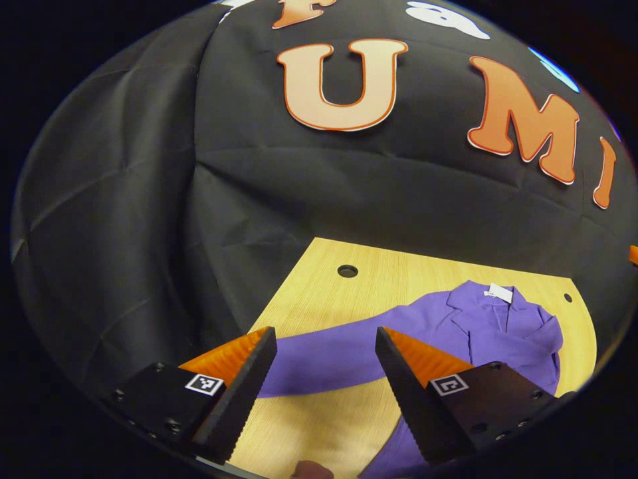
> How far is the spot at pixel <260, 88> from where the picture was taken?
0.467 metres
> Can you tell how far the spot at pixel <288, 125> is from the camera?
0.521 metres
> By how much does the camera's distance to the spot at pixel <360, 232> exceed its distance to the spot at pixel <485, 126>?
0.358 metres
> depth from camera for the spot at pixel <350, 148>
0.509 metres
